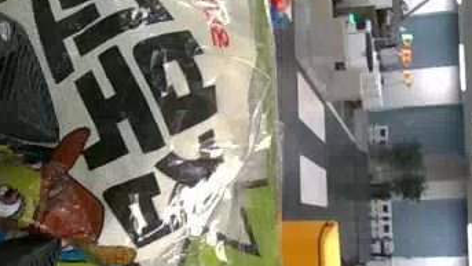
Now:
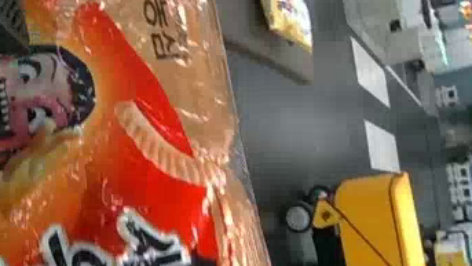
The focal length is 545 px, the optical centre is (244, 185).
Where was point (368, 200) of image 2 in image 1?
[297, 246]
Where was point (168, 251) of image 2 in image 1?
out of view
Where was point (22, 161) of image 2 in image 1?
out of view
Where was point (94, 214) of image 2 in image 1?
out of view
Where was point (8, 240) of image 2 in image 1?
out of view
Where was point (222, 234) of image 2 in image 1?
out of view
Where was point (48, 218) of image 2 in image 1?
out of view
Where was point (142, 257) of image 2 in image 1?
out of view
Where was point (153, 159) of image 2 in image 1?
out of view
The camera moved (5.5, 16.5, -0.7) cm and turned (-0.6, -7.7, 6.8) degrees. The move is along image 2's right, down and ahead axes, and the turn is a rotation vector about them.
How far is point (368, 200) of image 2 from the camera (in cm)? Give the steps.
In image 1: (297, 246)
Lens distortion: small
Without the rotation = (297, 246) rotated by (0.6, 7.7, -6.8) degrees = (379, 230)
Disparity in y = 230 − 200 = 30 px
Pixels from centre = 230 − 185 = 45 px
Depth = (focal length × move down − pixels from centre × move ahead) ÷ disparity = (545 × 16.5 − 45 × (-0.7)) ÷ 30 = (8992.5 − (-31.5)) ÷ 30 = 9024 ÷ 30 = 300.8 cm
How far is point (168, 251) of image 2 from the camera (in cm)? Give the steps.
In image 1: out of view, so can't triangulate
Depth ≈ 19.7 cm
